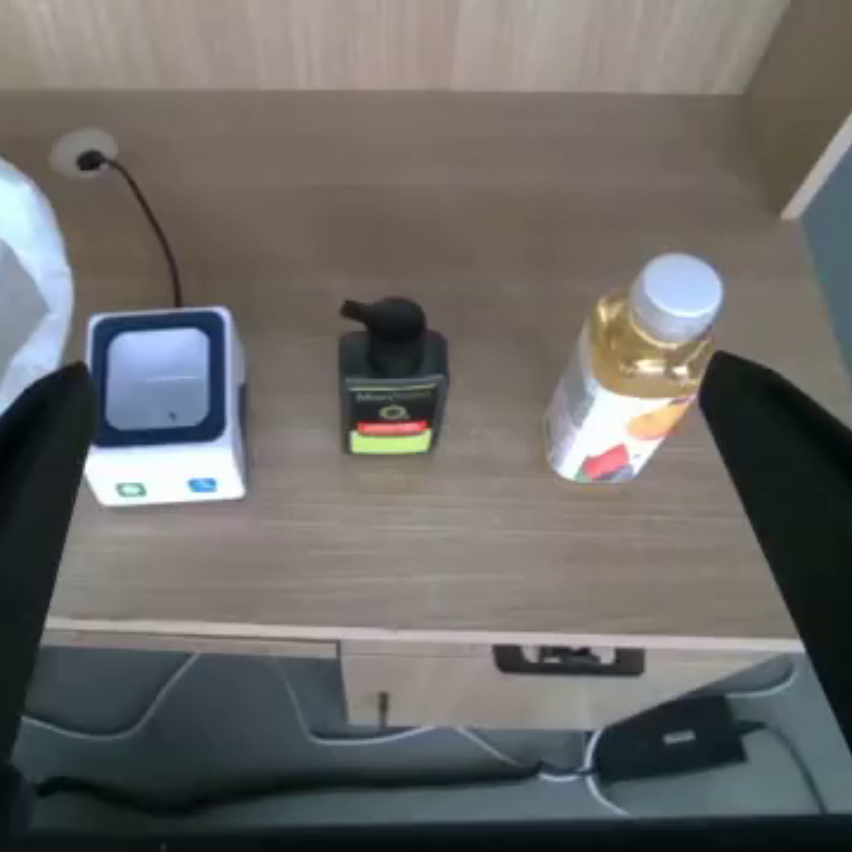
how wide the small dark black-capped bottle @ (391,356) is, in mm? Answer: 62 millimetres.
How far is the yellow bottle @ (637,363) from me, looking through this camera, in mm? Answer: 384 millimetres.
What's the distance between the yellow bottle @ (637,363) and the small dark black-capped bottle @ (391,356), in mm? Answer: 126 millimetres.
